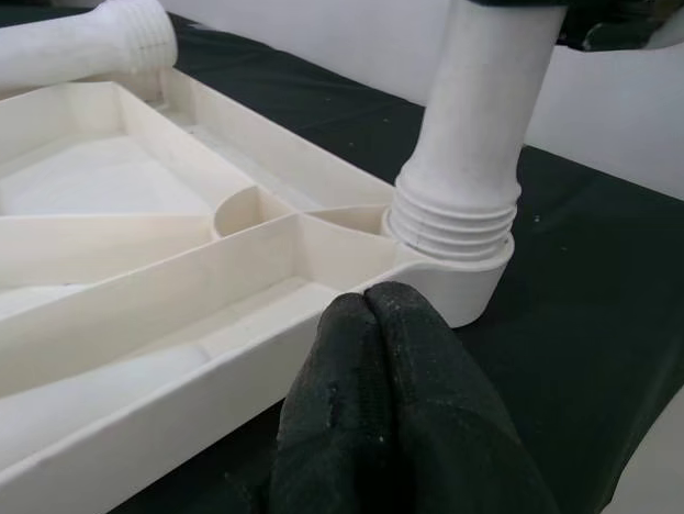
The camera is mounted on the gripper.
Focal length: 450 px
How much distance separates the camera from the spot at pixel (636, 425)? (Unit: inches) 7.4 inches
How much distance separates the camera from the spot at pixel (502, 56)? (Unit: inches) 6.2 inches
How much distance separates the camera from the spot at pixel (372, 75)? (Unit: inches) 19.6 inches
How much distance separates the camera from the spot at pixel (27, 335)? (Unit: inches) 6.4 inches
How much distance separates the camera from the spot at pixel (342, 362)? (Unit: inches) 2.7 inches
